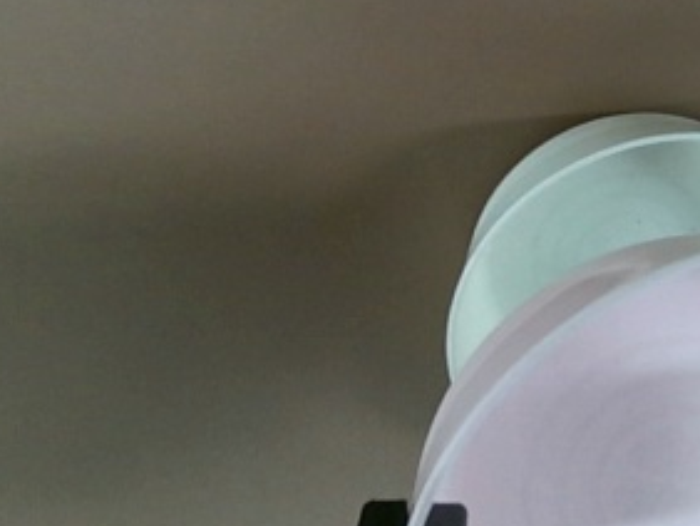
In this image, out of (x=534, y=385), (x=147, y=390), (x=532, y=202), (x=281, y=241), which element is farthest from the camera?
(x=147, y=390)

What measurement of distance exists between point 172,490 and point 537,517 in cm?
18.7

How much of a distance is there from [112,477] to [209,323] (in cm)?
7.1

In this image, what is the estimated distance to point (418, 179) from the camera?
0.289m

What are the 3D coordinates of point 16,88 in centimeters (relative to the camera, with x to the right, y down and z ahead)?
(-9.1, -4.9, 27.4)

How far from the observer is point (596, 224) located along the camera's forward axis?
0.881 ft

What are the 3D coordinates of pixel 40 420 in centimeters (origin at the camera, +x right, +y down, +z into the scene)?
(-9.9, 5.0, 33.1)

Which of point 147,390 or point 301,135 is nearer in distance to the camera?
point 301,135

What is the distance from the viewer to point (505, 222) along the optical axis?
0.866ft

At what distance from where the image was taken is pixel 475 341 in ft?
0.914

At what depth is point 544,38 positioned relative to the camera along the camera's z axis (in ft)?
0.874

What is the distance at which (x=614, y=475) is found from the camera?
0.621ft

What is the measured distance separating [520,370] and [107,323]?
0.195 meters

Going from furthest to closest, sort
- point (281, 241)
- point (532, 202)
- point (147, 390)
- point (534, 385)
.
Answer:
point (147, 390) → point (281, 241) → point (532, 202) → point (534, 385)

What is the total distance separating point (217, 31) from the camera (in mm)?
266

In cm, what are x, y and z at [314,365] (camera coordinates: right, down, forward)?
(-1.1, 3.3, 32.2)

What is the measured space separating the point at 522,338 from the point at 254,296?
0.541 feet

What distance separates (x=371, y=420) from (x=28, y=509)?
12.1 centimetres

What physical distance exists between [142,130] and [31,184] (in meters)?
0.037

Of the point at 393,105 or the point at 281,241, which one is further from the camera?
the point at 281,241

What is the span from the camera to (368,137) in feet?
0.924

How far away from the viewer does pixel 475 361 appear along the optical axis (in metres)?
0.170
